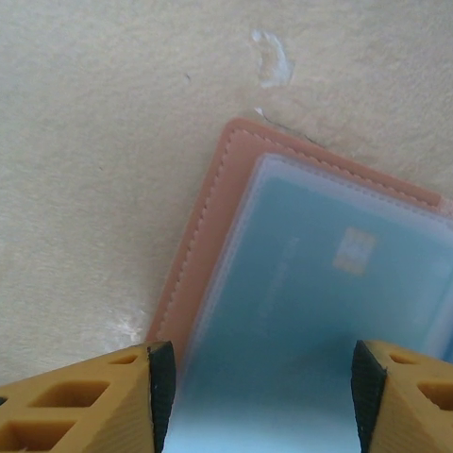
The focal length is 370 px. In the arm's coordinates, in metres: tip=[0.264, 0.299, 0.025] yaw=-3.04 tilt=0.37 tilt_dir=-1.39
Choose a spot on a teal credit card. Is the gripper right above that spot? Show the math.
Teal credit card: at (329, 264)
Where the gripper would land: (264, 354)
Gap right in the image ≈ 0.016 m
Gap up in the image ≈ 0.023 m
Image right, in the arm's axes = (cos(yaw), sin(yaw)) = (cos(-3.04), sin(-3.04)) = (-0.995, -0.101)
Image up, in the arm's axes = (-sin(yaw), cos(yaw)) = (0.101, -0.995)
Move = gap right × image right + gap up × image up = 0.016 × (-0.995, -0.101) + 0.023 × (0.101, -0.995) = (-0.014, -0.025) m
New position = tip + move = (0.264, 0.299) + (-0.014, -0.025) = (0.250, 0.274) m
Distance to move = √((-0.014)² + (-0.025)²) = 0.029 m
Lined up (within 0.02 m)? 0.029 ≥ 0.02, so no
